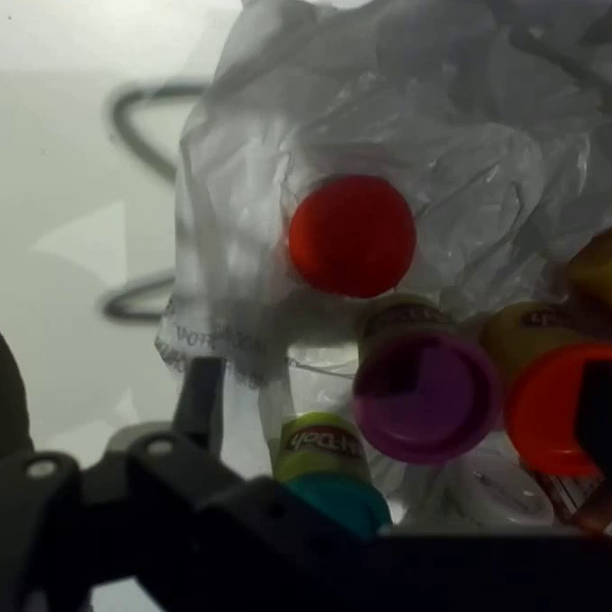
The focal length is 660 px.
Input: From the camera's view, the space between the red ball and the orange-lidded cup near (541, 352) lies on which side of the orange-lidded cup, left or right? Format: JSON
Output: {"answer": "left"}
Input: If the orange-lidded cup were packed so it is in the same image column as the red ball, would that mean pushing it right? Format: JSON
Output: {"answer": "no"}
Input: In a coordinate system for this image where y increases upward, would the orange-lidded cup get a lower y value than the red ball? Format: JSON
Output: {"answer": "yes"}
Input: Suppose the planner flips the frame vertically. Which side, left or right, holds the plastic bag near (558, 94)? Format: JSON
Output: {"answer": "right"}
